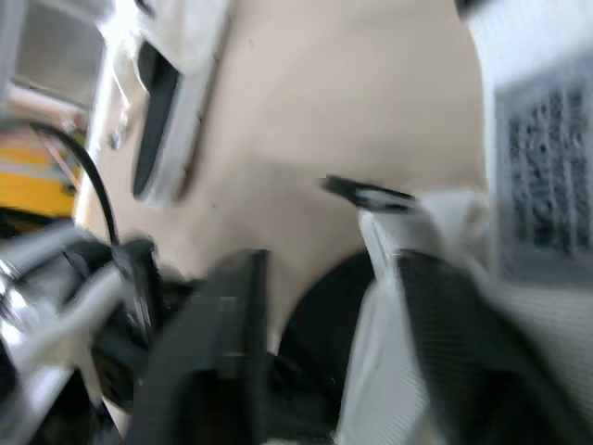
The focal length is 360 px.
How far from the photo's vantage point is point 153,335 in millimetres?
148

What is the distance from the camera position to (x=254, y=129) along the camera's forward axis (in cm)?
23.5

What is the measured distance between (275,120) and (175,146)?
0.372ft

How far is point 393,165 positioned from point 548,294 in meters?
0.088

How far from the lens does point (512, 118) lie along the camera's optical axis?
0.076 metres

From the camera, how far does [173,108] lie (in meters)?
0.287

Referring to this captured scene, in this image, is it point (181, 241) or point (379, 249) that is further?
point (181, 241)

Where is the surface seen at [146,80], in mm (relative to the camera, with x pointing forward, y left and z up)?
(328, 137, 130)

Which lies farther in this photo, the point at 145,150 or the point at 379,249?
the point at 145,150

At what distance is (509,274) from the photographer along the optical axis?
7.6cm

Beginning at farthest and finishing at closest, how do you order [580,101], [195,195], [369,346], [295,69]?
[195,195] > [295,69] > [369,346] > [580,101]

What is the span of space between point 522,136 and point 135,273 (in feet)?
0.417

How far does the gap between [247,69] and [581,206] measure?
23.3 centimetres

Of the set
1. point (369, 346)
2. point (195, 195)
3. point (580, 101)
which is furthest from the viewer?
point (195, 195)

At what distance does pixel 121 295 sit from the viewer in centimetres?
15.6

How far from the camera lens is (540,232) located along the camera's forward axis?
0.232 ft

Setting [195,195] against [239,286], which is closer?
[239,286]

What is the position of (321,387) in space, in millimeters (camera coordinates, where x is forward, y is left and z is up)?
(152, -11, -70)

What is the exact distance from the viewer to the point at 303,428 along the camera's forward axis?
0.136 meters

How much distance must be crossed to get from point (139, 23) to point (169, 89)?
53 millimetres

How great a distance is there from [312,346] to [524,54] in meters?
0.133

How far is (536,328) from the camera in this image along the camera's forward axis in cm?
6.6

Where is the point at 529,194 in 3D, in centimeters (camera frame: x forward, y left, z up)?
(7.2, -4.7, 0.6)
